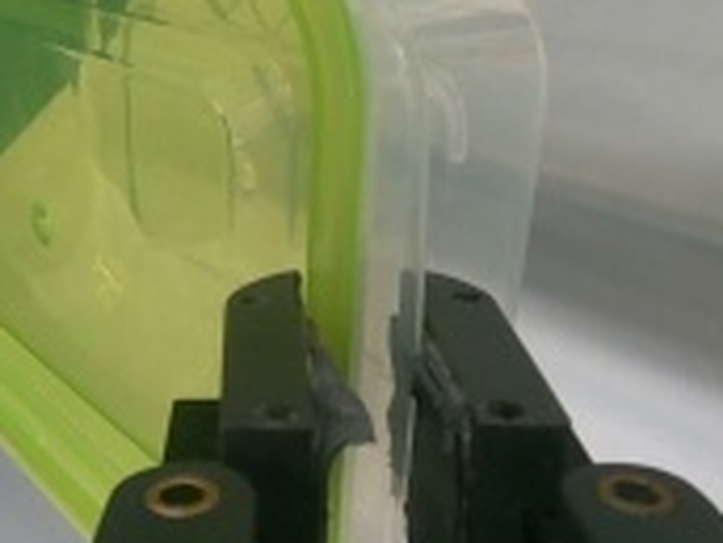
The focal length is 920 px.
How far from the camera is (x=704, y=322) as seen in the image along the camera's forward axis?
0.29m

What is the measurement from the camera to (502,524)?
7.7 cm

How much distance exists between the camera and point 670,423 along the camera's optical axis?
27.7cm

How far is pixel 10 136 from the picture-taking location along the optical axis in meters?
0.19

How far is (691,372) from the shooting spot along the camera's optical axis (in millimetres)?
285

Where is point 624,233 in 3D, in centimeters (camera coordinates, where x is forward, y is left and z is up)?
(32.7, -9.0, 1.3)

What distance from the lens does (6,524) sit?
35.3 cm

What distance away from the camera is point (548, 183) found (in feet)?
1.11

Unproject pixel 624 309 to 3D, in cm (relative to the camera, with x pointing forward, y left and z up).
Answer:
(30.8, -8.5, -1.3)

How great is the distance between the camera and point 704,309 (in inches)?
11.67

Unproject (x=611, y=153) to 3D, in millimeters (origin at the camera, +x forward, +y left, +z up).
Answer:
(332, -87, 41)

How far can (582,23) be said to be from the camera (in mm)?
382
